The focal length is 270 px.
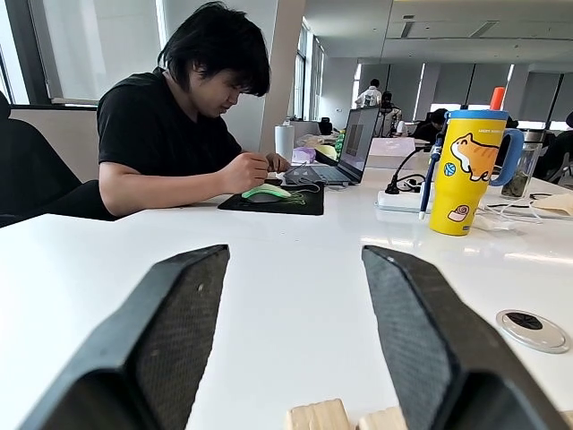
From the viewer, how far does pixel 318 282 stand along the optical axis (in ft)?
1.07

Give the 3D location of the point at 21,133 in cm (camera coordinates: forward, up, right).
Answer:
(82.0, 31.1, -82.7)

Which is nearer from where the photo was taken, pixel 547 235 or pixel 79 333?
pixel 79 333

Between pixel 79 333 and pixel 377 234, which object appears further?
pixel 377 234

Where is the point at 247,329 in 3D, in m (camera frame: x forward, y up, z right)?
(0.249, -0.087, -0.041)

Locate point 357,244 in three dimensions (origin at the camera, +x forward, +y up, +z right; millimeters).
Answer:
(436, -15, 105)

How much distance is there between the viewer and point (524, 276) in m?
0.36

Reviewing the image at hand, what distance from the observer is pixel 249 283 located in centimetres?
32.0

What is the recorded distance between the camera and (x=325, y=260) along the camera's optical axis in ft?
1.25

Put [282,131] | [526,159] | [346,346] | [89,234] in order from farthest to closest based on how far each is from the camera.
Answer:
[282,131] → [526,159] → [89,234] → [346,346]

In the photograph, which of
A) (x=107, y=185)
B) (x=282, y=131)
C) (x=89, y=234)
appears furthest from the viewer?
(x=282, y=131)

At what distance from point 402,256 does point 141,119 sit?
0.73 metres

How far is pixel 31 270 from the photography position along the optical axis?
0.33 m

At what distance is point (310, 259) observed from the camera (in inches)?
15.09

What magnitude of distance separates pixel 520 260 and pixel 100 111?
2.988 feet

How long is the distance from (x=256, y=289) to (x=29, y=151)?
3.211 ft

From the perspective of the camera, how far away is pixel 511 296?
1.023 feet

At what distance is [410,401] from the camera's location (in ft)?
0.21

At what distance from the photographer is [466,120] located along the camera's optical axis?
1.416 ft

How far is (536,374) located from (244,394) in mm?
226

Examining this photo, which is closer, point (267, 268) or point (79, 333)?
point (79, 333)

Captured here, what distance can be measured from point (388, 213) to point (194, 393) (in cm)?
58.2

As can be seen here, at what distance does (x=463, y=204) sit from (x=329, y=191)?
390mm
